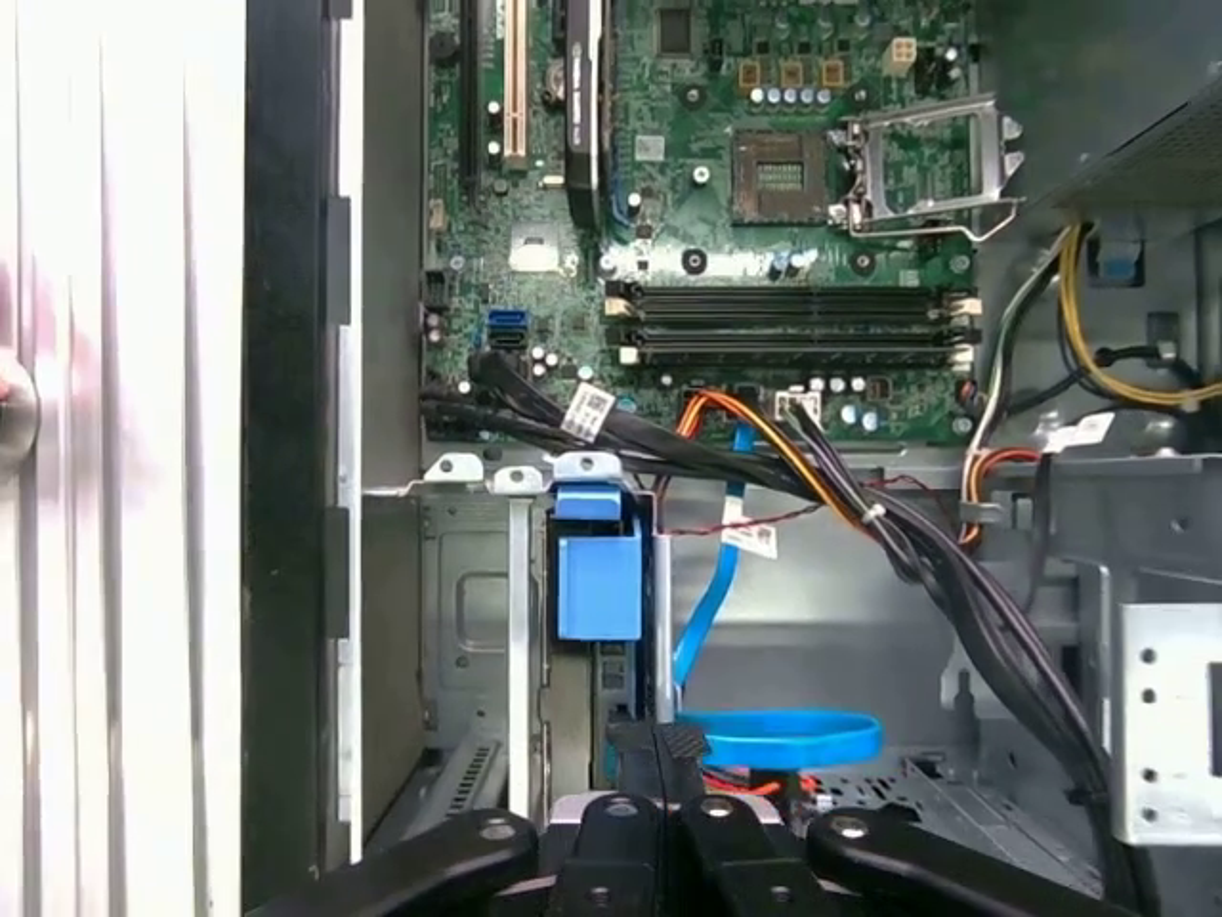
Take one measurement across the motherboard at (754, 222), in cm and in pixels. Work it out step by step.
Actual size ≈ 22.4 cm
Edges: (428, 222), (938, 222)
Apparent size = 938 - 428 = 510 px
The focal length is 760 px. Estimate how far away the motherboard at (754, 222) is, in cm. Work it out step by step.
Depth = focal length × actual size / apparent size = 760 × 22.4 / 510 = 33.4 cm
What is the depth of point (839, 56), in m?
0.34
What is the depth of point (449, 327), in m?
0.34
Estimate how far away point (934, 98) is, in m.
0.34
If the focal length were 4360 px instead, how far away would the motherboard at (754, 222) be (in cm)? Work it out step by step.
Depth = focal length × actual size / apparent size = 4360 × 22.4 / 510 = 191.5 cm
